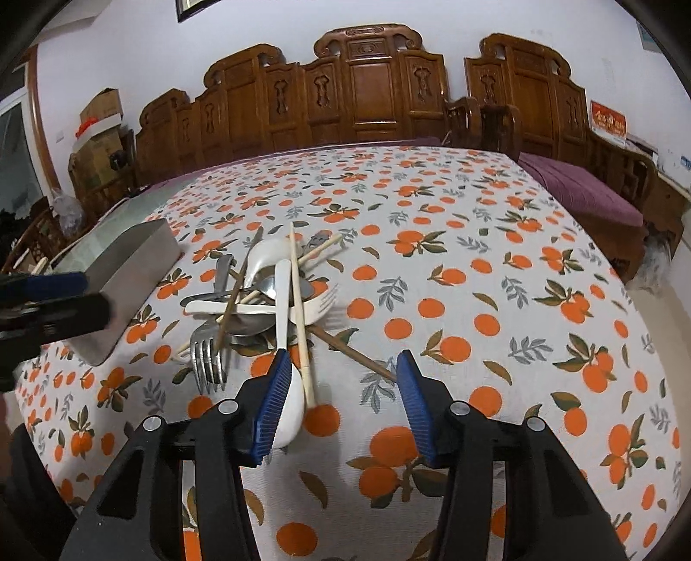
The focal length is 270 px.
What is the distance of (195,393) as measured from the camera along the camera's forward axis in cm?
16.1

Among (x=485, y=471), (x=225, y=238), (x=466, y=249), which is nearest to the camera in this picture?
(x=485, y=471)

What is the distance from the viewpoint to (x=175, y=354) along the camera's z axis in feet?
0.623

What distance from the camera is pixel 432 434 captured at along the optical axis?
0.066 m

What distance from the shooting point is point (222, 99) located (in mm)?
1114

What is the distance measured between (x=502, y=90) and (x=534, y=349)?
1.332m

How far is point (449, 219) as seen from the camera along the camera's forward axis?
0.943 ft

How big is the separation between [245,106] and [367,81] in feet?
2.189

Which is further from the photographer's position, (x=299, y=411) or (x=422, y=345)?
(x=422, y=345)

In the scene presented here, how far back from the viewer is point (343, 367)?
16.8cm

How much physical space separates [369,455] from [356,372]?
0.055 meters

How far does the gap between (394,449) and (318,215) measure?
0.283 m

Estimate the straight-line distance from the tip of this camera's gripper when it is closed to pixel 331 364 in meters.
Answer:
0.044

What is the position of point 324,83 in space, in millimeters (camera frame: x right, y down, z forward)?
(-96, -1012, 1003)

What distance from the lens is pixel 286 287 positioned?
0.205m

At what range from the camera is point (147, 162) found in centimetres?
139.4

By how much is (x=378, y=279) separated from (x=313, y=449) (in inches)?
5.75

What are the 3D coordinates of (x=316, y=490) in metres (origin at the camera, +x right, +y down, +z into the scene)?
(-0.014, 0.105, 0.111)

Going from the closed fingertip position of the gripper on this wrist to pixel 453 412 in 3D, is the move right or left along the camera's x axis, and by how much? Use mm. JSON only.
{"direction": "right", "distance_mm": 33}

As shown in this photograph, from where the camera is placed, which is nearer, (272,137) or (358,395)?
(358,395)

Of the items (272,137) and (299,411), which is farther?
(272,137)

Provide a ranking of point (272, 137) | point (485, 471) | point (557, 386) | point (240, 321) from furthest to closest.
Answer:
point (272, 137) > point (240, 321) > point (557, 386) > point (485, 471)

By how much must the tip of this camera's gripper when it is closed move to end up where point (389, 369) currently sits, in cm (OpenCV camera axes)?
(2.8, 1.3, 3.3)

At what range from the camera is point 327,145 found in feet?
3.719

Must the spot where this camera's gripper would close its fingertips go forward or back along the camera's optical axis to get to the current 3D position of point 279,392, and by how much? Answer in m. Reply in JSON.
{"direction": "back", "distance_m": 0.034}

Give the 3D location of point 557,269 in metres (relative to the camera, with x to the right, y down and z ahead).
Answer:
(0.215, -0.022, 0.204)

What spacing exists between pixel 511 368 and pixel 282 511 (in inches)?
6.44
